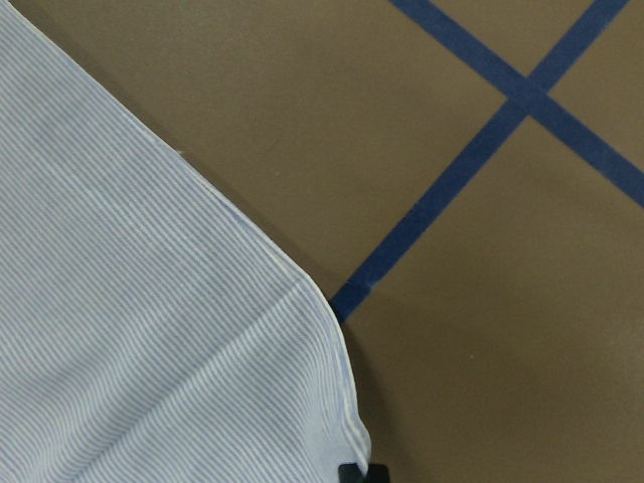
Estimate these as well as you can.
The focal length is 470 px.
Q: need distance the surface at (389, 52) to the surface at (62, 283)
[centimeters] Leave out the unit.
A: 17.1
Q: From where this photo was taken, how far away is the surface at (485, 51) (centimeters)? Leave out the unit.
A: 18.3
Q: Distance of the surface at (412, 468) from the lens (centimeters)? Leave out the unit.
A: 18.5
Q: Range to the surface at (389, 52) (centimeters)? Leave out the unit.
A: 18.9
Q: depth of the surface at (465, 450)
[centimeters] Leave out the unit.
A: 18.2
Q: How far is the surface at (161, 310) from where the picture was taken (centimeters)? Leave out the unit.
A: 19.7
